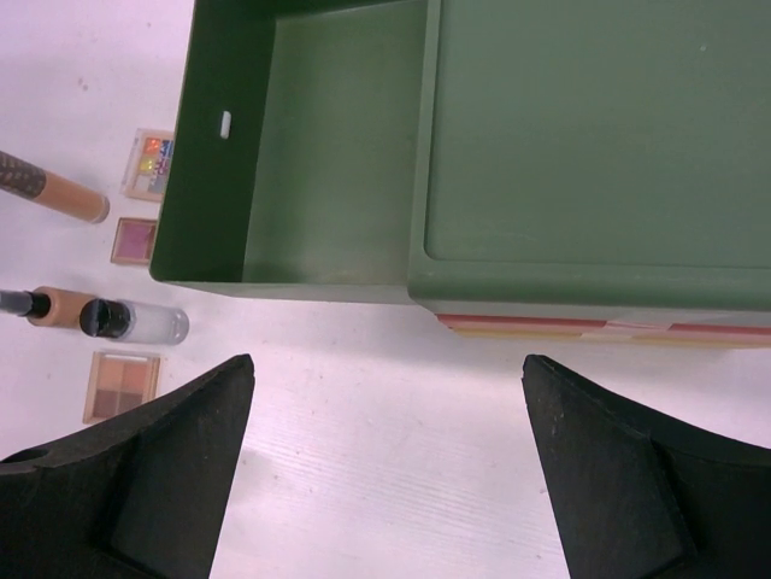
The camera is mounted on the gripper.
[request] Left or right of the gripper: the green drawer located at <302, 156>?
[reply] Left.
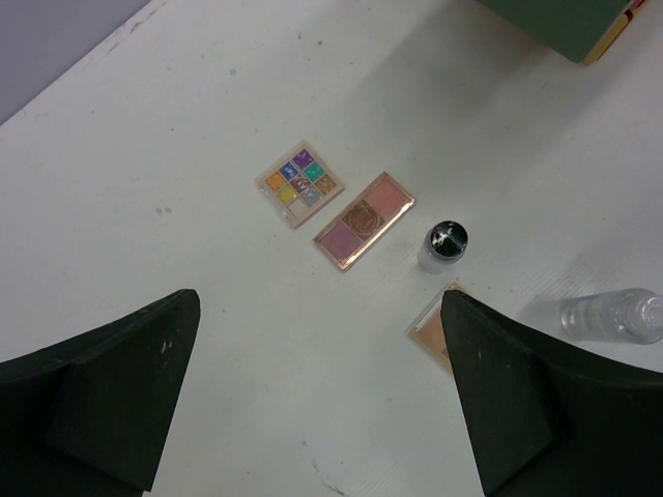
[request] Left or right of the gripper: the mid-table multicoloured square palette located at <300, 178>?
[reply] Left.
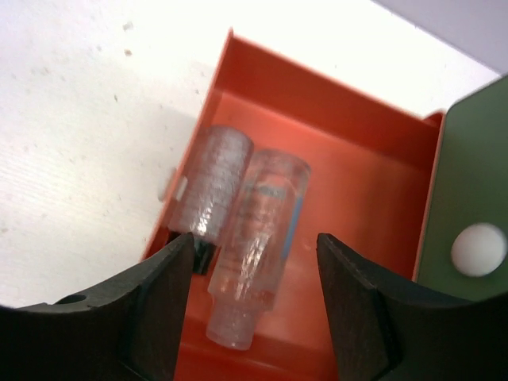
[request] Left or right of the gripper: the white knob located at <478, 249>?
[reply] Right.
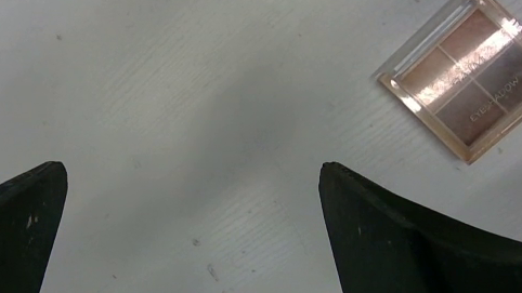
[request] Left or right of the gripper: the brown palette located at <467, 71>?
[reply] Right.
